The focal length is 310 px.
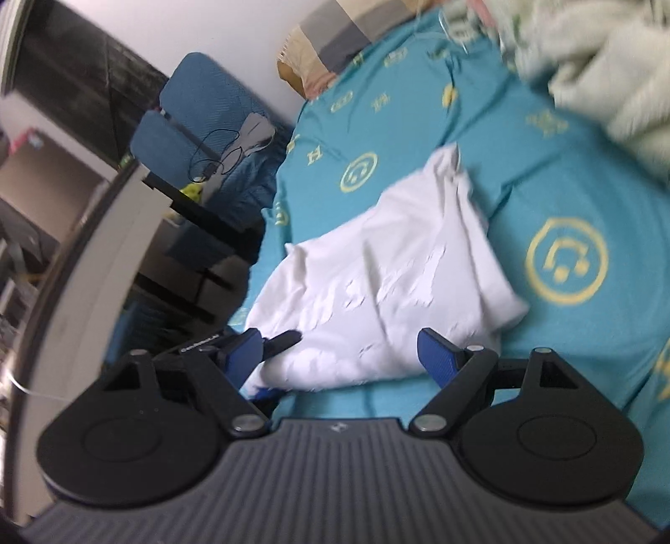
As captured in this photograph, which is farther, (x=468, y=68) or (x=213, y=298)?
(x=213, y=298)

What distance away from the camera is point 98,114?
134.2cm

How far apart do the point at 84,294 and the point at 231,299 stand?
102.2 centimetres

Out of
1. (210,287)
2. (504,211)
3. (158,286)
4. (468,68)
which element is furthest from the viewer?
(210,287)

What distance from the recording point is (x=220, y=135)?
1.343m

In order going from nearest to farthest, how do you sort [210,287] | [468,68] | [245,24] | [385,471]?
1. [385,471]
2. [468,68]
3. [245,24]
4. [210,287]

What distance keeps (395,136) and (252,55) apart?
105.6 centimetres

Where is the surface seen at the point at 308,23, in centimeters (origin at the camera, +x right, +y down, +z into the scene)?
(-11.3, -84.5, 87.1)

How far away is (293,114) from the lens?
4.418ft

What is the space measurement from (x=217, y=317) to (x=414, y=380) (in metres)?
1.568

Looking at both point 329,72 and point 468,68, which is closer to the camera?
point 468,68

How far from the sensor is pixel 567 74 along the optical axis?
0.179m

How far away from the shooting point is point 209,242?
1.288m

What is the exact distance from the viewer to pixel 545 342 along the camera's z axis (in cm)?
18.2

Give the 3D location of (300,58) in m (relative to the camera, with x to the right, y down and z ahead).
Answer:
(-0.147, -0.728, 0.951)

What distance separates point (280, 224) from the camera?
55.7cm

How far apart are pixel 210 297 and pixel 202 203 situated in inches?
31.46

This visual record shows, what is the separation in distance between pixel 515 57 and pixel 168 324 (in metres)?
2.031

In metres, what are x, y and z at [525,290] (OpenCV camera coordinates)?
(0.145, 0.024, 0.214)

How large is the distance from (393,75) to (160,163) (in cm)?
133.0

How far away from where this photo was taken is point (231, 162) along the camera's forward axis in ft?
3.833

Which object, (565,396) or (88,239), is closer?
(565,396)

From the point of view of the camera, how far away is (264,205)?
48.69 inches
